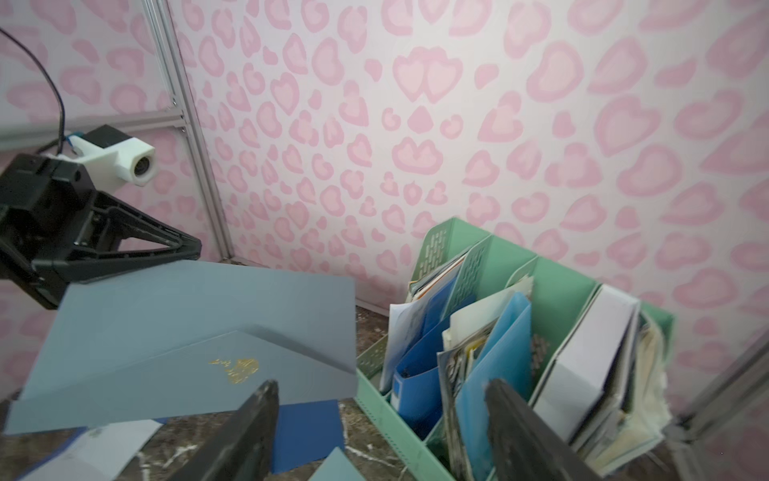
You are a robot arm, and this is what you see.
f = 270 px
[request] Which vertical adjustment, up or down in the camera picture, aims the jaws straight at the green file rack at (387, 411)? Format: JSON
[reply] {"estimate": "down"}
